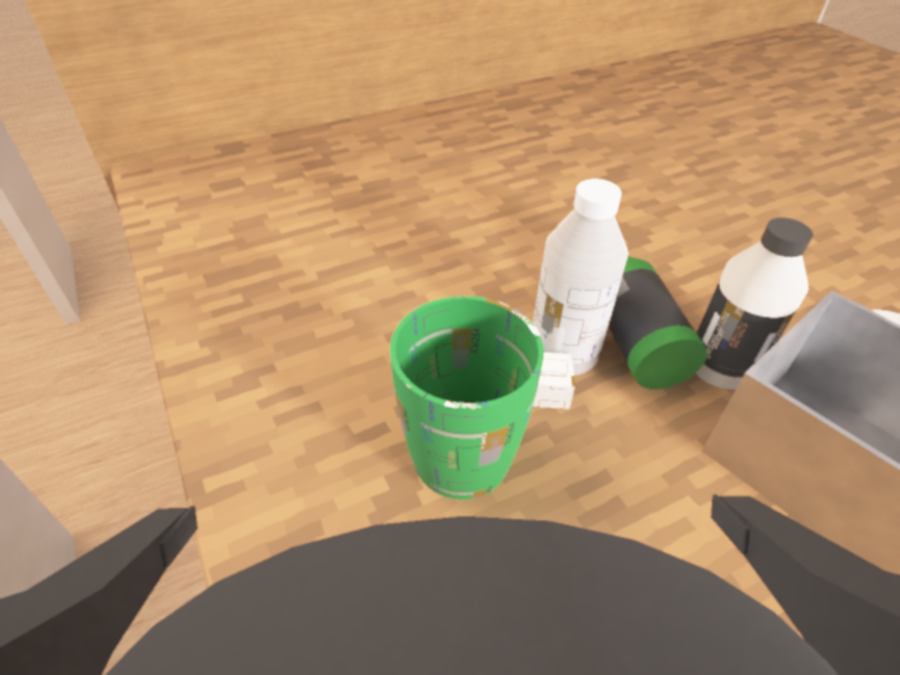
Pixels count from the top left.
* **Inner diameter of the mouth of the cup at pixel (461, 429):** 9 centimetres
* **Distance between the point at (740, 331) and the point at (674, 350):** 5 centimetres
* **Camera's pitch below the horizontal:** 46 degrees
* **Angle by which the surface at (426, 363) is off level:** 85 degrees
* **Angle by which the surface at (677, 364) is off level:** 90 degrees
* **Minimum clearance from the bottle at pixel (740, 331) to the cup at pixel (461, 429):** 17 centimetres
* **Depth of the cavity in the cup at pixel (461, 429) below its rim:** 12 centimetres
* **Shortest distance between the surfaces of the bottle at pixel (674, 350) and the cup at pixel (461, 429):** 11 centimetres
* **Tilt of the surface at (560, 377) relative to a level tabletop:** 1 degree
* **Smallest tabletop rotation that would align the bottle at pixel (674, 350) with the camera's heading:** 11 degrees
